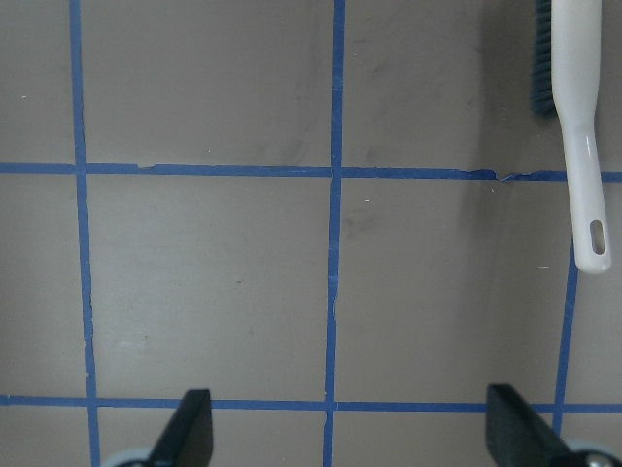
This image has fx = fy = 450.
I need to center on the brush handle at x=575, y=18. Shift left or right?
Easy: right.
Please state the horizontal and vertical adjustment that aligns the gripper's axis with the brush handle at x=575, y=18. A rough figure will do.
It's 8 in right and 8 in up.
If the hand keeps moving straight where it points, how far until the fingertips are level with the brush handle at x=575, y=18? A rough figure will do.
9 in ahead.
